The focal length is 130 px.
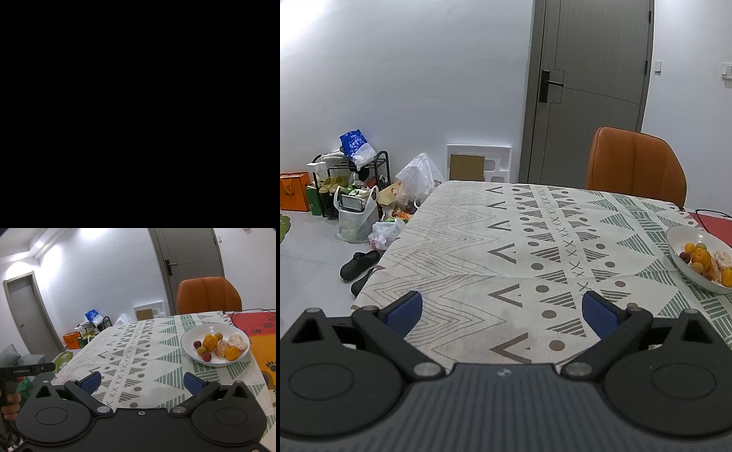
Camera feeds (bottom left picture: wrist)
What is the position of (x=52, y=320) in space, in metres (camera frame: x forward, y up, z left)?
(2.296, 0.472, 1.954)

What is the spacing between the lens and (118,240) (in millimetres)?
1401

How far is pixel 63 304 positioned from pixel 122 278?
4.543 feet

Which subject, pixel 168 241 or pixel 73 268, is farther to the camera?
pixel 73 268

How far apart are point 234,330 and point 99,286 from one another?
1.989 meters

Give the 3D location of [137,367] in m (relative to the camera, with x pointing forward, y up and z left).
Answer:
(0.367, -0.075, 0.012)

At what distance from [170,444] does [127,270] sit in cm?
192.8

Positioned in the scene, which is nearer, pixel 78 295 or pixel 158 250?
pixel 158 250

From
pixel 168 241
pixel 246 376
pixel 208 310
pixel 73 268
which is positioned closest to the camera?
pixel 246 376

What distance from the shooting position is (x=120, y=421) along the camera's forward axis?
4.9cm

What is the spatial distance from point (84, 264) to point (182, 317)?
1.951 metres

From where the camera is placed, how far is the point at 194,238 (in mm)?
1174

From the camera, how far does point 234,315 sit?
47.9 centimetres

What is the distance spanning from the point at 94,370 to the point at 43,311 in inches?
104.60

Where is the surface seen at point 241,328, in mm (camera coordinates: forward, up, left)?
(381, 50, -383)

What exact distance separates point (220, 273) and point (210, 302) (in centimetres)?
103.6

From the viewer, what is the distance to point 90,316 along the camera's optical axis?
1944mm

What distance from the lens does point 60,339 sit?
2.513 m

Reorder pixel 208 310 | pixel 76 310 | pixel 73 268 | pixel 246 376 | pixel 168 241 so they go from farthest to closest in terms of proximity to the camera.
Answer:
pixel 76 310 → pixel 73 268 → pixel 168 241 → pixel 208 310 → pixel 246 376

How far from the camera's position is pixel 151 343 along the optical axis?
1.485ft

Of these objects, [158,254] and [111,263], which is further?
[111,263]

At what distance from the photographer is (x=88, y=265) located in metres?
1.676

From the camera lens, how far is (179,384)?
0.271 metres
